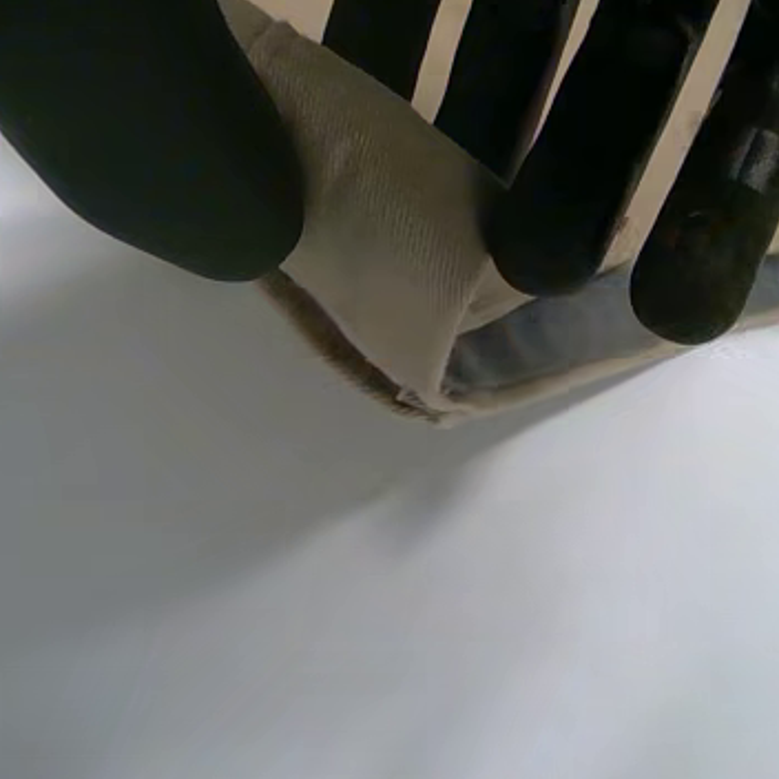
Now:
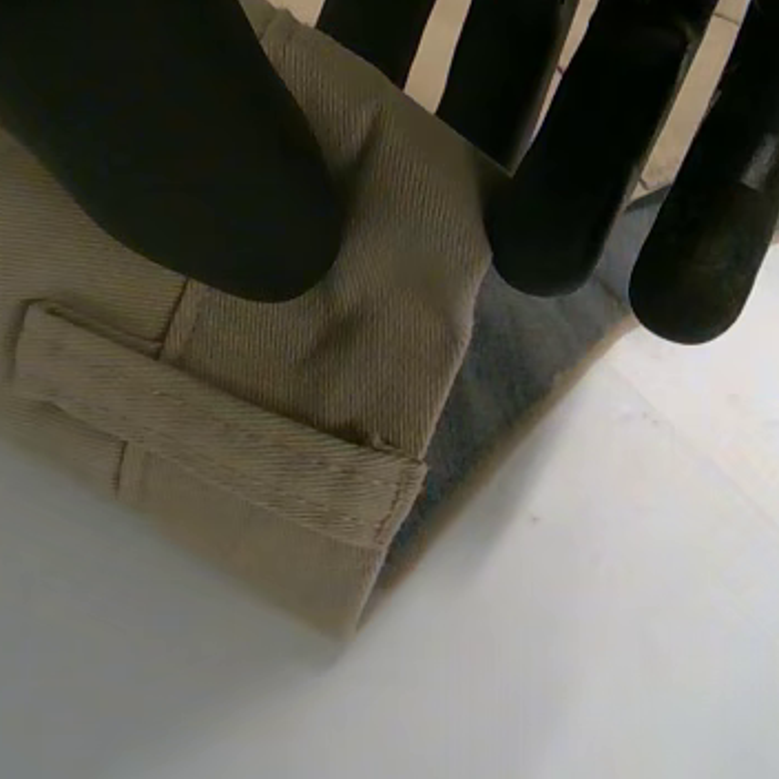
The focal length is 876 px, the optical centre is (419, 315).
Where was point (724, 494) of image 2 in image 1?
[642, 722]
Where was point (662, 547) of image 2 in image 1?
out of view
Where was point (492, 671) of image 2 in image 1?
out of view
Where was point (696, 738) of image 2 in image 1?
out of view
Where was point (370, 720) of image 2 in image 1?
out of view
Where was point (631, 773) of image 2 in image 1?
out of view
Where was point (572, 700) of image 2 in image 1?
out of view
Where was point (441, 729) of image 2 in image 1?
out of view
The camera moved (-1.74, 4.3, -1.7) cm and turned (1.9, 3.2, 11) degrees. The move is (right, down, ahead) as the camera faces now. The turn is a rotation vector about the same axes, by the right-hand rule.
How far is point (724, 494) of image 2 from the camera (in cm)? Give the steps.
Match in image 1: (642, 722)
Lens distortion: small
With the camera's turn undone = (642, 722) rotated by (-1.9, -3.2, -11) degrees = (670, 706)
Shift in y = 706 - 494 = 212 px
Pixels from centre = 706 - 315 = 391 px
Depth = (focal length * move down - pixels from centre * move ahead) / shift = (876 * 4.3 - 391 * (-1.7)) / 212 = (3766.8 - (-664.7)) / 212 = 4431.5 / 212 = 20.9 cm
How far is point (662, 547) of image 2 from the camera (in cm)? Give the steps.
Match in image 1: out of view, so can't triangulate
Estimated depth: about 18.8 cm
